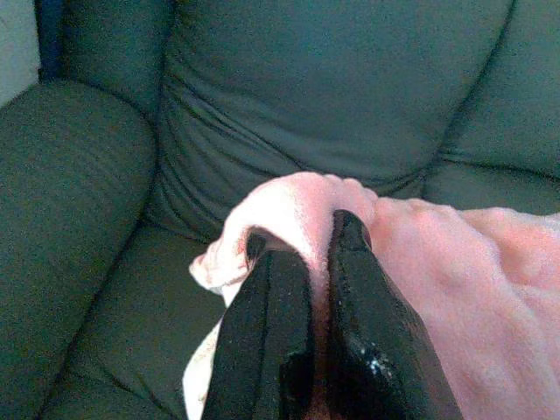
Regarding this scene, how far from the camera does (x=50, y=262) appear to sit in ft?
1.090

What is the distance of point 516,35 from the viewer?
59.3cm

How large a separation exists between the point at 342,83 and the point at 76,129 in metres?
0.365

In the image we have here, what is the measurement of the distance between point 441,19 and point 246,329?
0.591m

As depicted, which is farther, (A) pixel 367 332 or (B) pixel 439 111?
(B) pixel 439 111

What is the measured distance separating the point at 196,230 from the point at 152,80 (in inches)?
9.77

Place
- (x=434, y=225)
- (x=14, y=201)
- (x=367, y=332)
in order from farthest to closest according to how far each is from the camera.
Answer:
(x=14, y=201), (x=434, y=225), (x=367, y=332)

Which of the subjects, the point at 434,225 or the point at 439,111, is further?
the point at 439,111

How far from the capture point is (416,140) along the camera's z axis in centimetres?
60.4

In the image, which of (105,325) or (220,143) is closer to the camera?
(105,325)

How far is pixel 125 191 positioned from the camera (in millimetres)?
479

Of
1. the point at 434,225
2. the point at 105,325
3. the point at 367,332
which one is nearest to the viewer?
the point at 367,332

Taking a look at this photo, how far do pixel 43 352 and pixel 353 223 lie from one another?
13.52 inches

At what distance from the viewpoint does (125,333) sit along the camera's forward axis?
0.399m

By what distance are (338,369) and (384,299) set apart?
1.5 cm

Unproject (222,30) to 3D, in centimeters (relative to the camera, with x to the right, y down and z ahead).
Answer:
(-8.4, -24.5, 48.6)

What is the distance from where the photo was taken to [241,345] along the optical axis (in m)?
0.061

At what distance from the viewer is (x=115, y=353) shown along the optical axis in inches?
15.00

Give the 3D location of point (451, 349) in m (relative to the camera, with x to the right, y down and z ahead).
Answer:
(0.040, 0.033, 0.083)

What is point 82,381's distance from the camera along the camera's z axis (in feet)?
1.162

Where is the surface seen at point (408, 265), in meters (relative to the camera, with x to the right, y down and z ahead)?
(0.036, 0.017, 0.104)

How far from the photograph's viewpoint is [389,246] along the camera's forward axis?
0.110 metres

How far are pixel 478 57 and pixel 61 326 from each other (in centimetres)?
68.1
